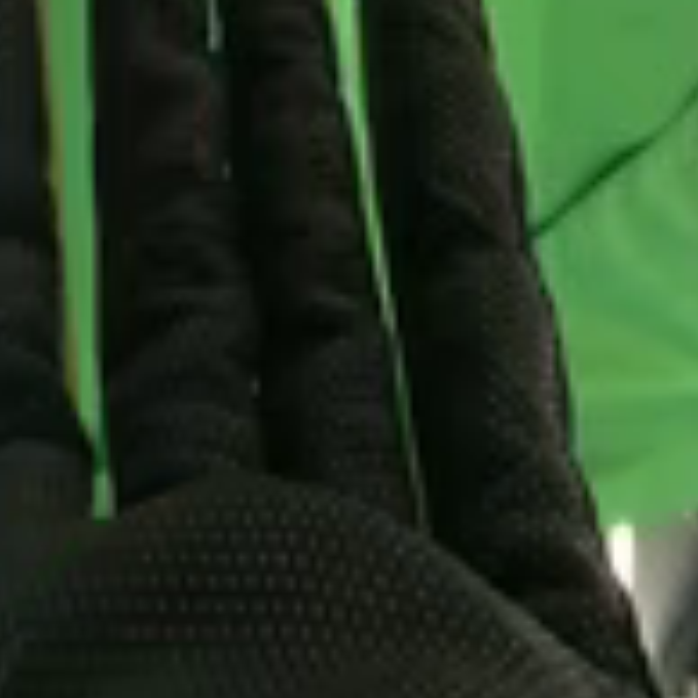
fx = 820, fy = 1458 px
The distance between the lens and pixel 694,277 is 70.9 inches.
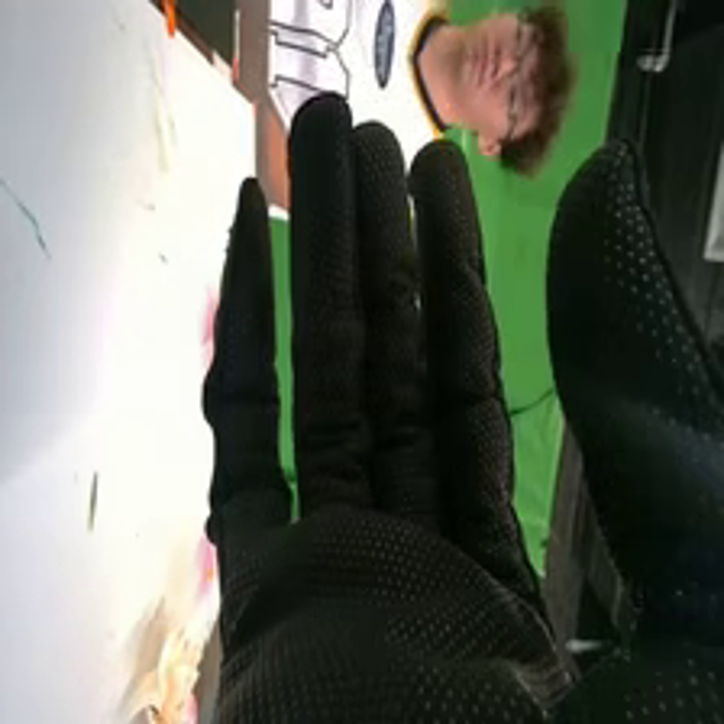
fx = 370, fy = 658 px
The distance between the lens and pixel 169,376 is 10.1 inches.
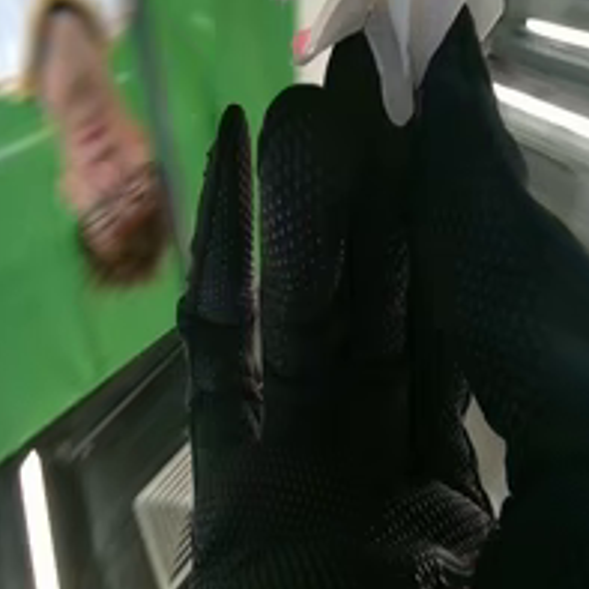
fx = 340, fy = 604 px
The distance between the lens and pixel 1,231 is 50.1 inches.
